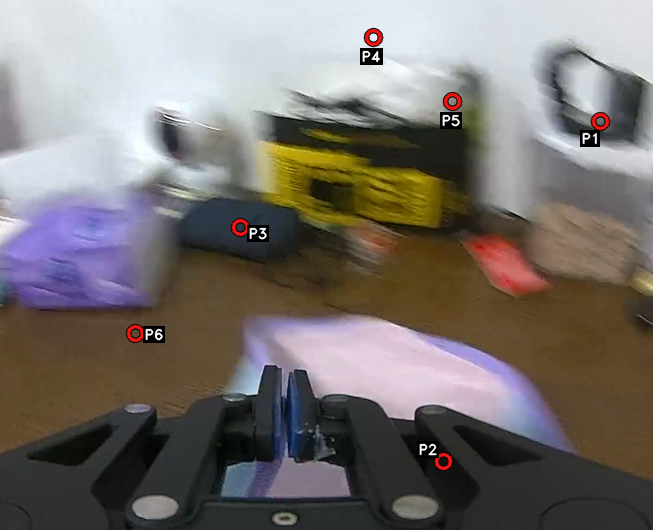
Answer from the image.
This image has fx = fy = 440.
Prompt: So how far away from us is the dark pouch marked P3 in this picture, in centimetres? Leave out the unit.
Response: 39.2

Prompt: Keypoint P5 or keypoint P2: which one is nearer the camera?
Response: keypoint P2

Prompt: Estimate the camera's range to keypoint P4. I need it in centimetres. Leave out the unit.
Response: 38.4

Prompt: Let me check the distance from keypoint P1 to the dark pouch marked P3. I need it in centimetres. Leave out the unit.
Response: 31.9

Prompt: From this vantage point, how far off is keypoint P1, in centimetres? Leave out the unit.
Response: 27.5

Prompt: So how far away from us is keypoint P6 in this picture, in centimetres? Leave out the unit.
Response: 31.6

